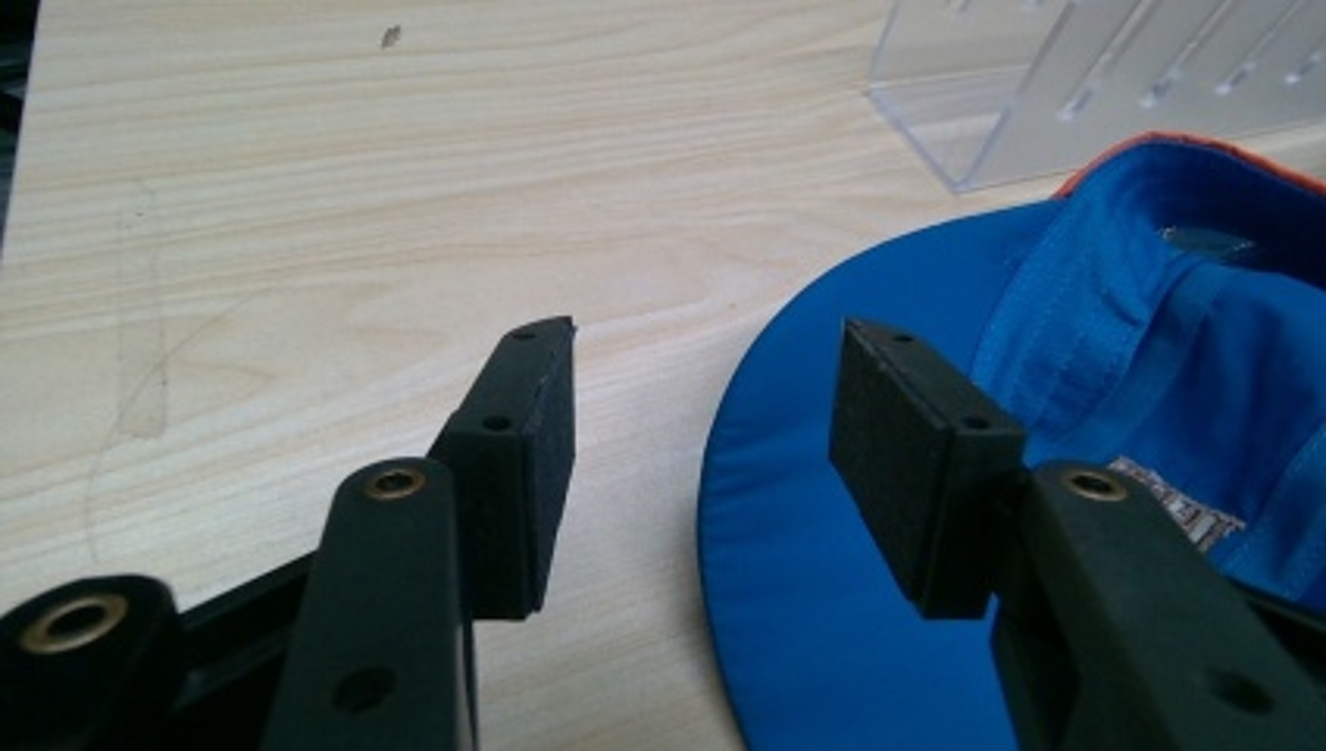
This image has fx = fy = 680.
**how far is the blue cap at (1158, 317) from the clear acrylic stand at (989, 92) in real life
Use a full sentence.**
The actual distance between the clear acrylic stand at (989, 92) and the blue cap at (1158, 317) is close to 139 mm.

